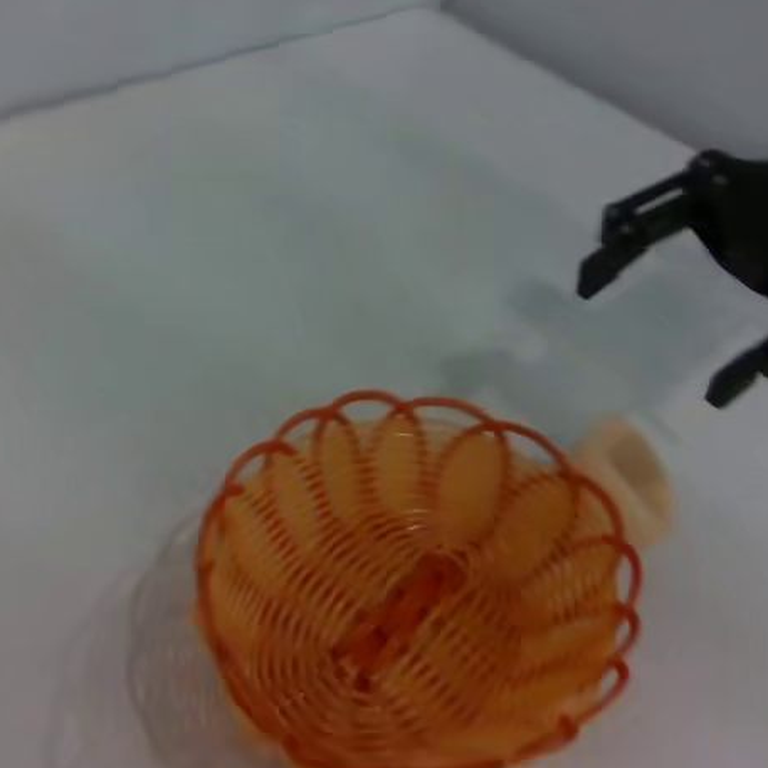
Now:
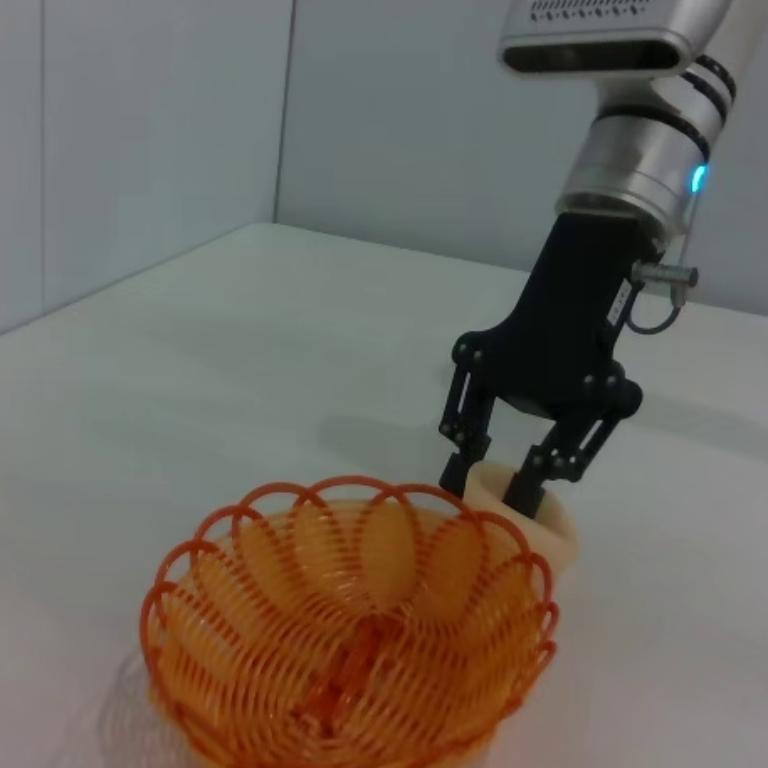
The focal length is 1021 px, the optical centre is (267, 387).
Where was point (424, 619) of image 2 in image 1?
[489, 574]
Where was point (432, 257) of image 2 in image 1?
[593, 106]
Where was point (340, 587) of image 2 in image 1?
[410, 511]
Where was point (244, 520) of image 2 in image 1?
[330, 423]
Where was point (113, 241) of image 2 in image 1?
[255, 10]
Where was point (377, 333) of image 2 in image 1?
[512, 192]
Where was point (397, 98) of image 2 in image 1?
out of view
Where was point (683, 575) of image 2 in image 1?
[765, 576]
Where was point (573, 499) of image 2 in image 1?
[674, 455]
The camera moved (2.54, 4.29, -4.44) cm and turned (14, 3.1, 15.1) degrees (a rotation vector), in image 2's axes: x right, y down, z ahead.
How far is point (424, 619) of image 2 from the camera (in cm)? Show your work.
Match in image 1: (489, 574)
Lens distortion: small
Corrected for the turn = (489, 574) rotated by (-14, -3.1, -15.1) degrees = (523, 779)
Parallax in y = 779 - 619 = 160 px
Pixels from centre = 779 - 387 = 392 px
Depth = (focal length * move down - pixels from centre * move ahead) / parallax = (1021 * 4.29 - 392 * (-4.44)) / 160 = (4380.09 - (-1740.48)) / 160 = 6120.57 / 160 = 38.3 cm
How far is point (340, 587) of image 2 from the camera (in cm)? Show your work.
Match in image 1: (410, 511)
Lens distortion: small
Corrected for the turn = (410, 511) rotated by (-14, -3.1, -15.1) degrees = (424, 735)
Parallax in y = 735 - 587 = 148 px
Pixels from centre = 735 - 387 = 348 px
Depth = (focal length * move down - pixels from centre * move ahead) / parallax = (1021 * 4.29 - 348 * (-4.44)) / 148 = (4380.09 - (-1545.12)) / 148 = 5925.21 / 148 = 40.0 cm
